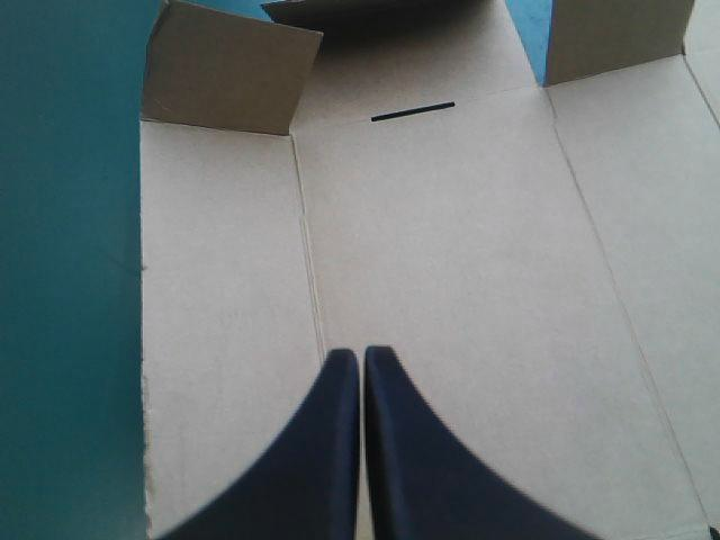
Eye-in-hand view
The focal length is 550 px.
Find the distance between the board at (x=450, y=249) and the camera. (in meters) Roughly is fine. 0.35
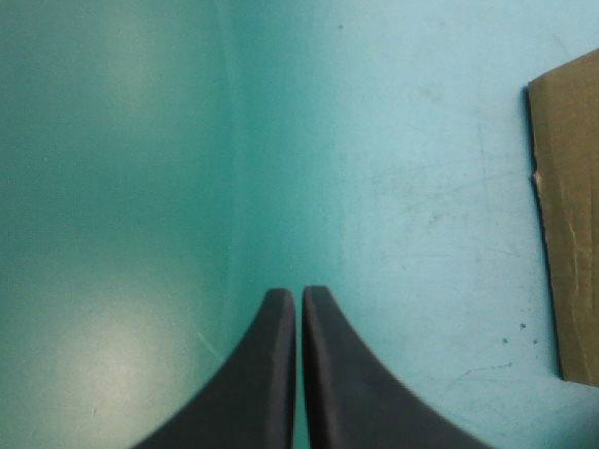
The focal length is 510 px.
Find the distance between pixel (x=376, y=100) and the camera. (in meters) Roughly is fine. 0.32
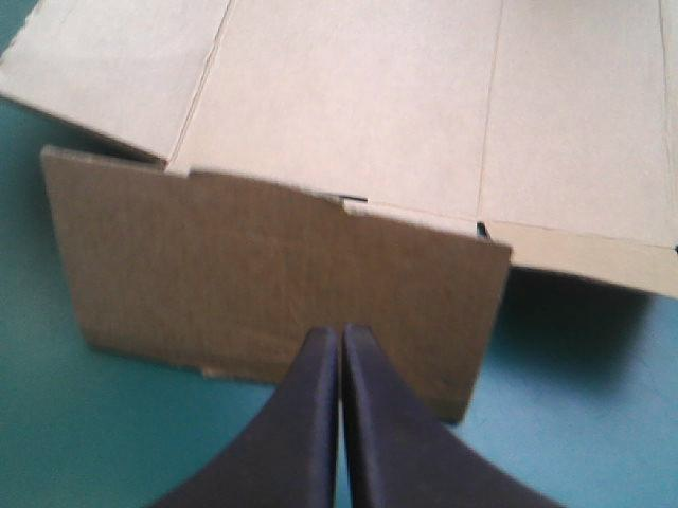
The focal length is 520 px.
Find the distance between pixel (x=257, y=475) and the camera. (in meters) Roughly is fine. 0.06
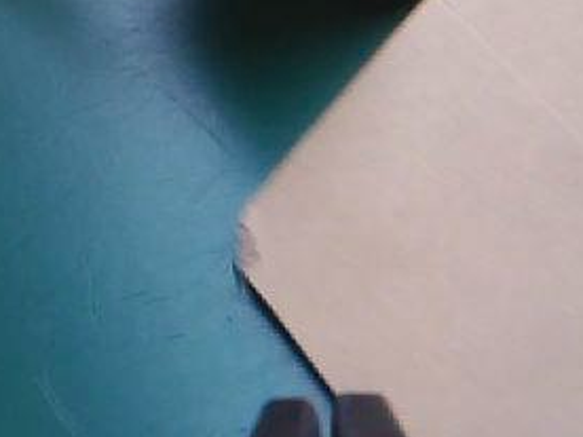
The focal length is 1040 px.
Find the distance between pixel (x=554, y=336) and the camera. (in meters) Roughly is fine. 0.26
